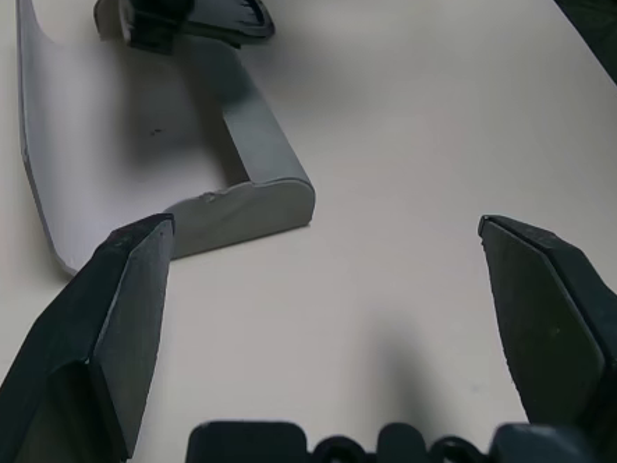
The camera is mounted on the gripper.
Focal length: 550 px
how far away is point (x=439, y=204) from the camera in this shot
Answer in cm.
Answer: Its depth is about 20.0 cm.
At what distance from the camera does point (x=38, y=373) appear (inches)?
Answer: Somewhere near 2.9 in.
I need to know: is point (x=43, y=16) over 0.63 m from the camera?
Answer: No.
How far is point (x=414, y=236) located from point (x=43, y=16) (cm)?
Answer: My estimate is 23.4 cm.
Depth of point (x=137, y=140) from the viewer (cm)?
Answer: Depth: 21.6 cm.
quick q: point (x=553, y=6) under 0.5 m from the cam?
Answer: Yes.
